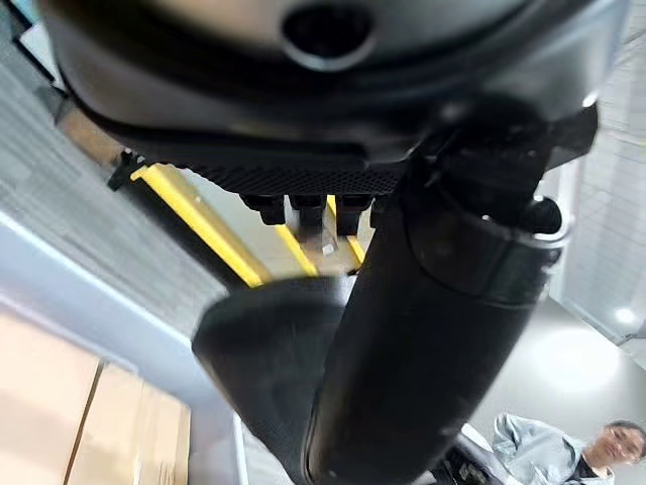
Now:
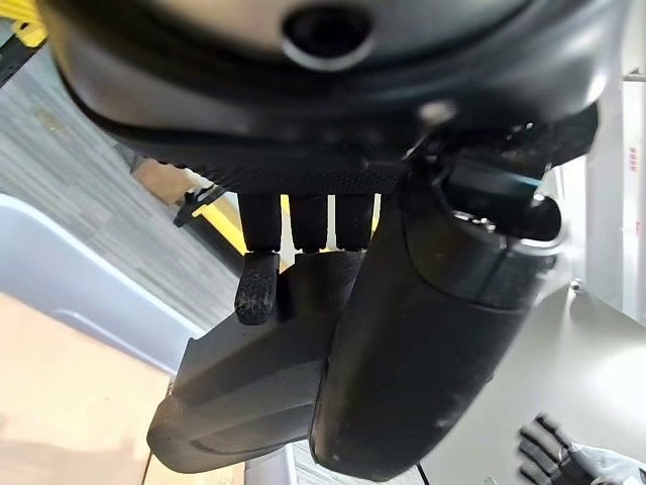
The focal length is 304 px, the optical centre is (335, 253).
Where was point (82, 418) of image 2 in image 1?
out of view
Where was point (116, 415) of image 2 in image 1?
[36, 404]
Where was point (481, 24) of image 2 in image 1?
on the gripper
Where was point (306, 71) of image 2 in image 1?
on the gripper
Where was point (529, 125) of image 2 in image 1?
on the gripper
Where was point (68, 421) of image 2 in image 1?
out of view
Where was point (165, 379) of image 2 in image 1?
[96, 362]
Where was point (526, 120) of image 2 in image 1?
on the gripper
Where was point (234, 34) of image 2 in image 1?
on the gripper
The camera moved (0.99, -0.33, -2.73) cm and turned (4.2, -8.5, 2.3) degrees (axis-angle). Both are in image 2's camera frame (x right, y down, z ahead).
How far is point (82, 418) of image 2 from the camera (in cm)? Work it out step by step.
In image 1: out of view, so can't triangulate
Depth ≈ 34.0 cm
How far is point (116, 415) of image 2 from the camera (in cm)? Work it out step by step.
In image 1: (36, 404)
Lens distortion: small
Corrected for the turn = (36, 404) rotated by (-4.2, 8.5, -2.3) degrees = (111, 423)
Disparity in y = 423 - 415 = 8 px, too small to triangulate
Depth ≈ 37.4 cm
